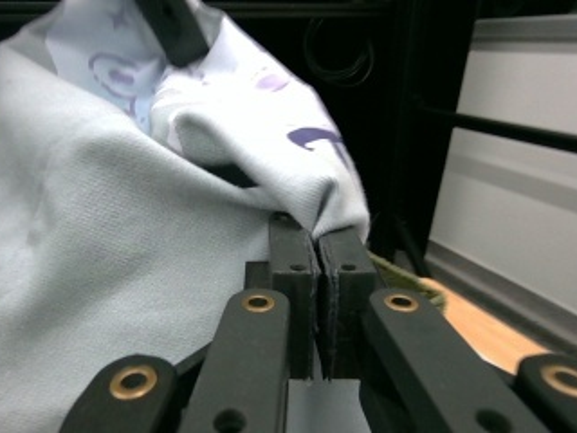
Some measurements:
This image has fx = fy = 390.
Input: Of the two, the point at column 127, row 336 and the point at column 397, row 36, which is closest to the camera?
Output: the point at column 127, row 336
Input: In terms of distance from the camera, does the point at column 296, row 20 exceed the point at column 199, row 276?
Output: yes
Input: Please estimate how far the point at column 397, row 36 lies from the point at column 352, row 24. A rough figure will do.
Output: about 7 inches
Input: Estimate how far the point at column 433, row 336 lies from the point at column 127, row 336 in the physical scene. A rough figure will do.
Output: about 4 inches
